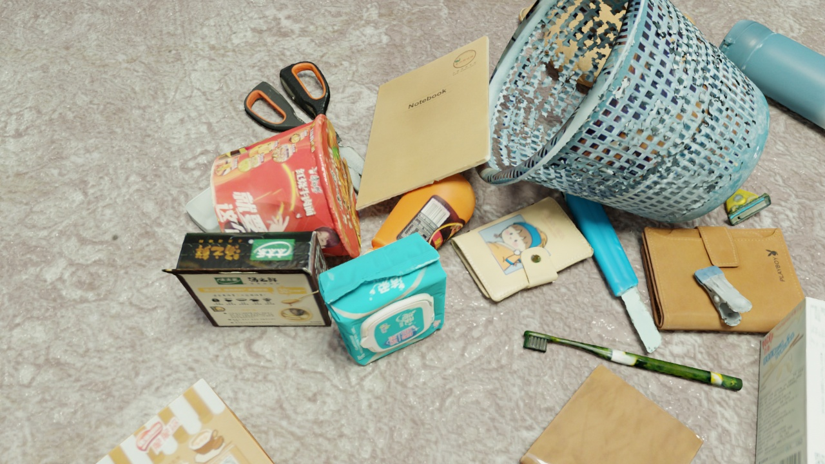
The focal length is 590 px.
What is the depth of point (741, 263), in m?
0.54
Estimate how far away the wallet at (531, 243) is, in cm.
57.9
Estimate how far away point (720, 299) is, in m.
0.51
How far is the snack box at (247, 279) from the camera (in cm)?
50.9
